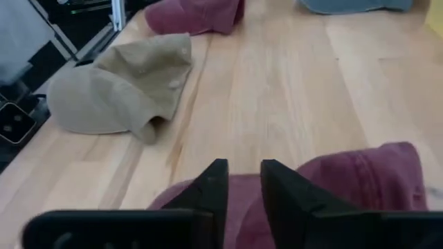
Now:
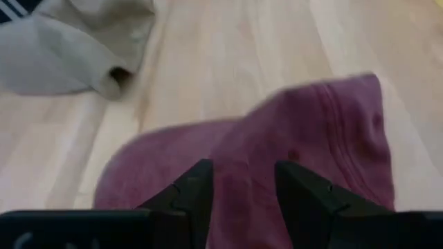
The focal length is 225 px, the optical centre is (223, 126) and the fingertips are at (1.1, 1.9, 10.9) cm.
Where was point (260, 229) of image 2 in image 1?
out of view
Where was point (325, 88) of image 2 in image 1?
[360, 157]
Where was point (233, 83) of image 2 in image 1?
[264, 138]
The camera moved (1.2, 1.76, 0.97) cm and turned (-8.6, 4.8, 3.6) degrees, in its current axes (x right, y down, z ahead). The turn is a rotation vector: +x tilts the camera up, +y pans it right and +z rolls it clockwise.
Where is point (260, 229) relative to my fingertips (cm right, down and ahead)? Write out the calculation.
Same point in image 1: out of view, so can't triangulate
Depth by eye ≈ 12.7 cm
Right of the camera = (x - centre x) * depth / focal length = (260 - 223) * 12.7 / 225 = 2.1 cm
Down from the camera = (y - centre y) * depth / focal length = (229 - 126) * 12.7 / 225 = 5.8 cm
From the fingertips = (right, down, depth) - fingertips = (2.1, 5.8, 12.7) - (1.1, 1.9, 10.9) = (1.0, 3.9, 1.8) cm
Between the fingers? no
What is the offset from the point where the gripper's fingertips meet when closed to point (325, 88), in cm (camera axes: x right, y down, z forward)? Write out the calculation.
Same point in image 1: (360, 157)
Lens distortion: small
With the camera's turn undone = (360, 157) rotated by (8.6, -4.8, -3.6) degrees = (335, 115)
Disparity in y = 115 - 88 = 27 px
Pixels from centre = 115 - 126 = -11 px
Depth = (focal length * move down - pixels from centre * move ahead) / disparity = (225 * 1.76 - (-11) * 0.97) / 27 = (396 - (-10.67)) / 27 = 406.67 / 27 = 15.1 cm
Right of the camera = (x - centre x) * depth / focal length = (325 - 223) * 15.1 / 225 = 6.8 cm
Down from the camera = (y - centre y) * depth / focal length = (88 - 126) * 15.1 / 225 = -2.6 cm
From the fingertips = (right, down, depth) - fingertips = (6.8, -2.6, 15.1) - (1.1, 1.9, 10.9) = (5.7, -4.5, 4.2) cm
Between the fingers? no
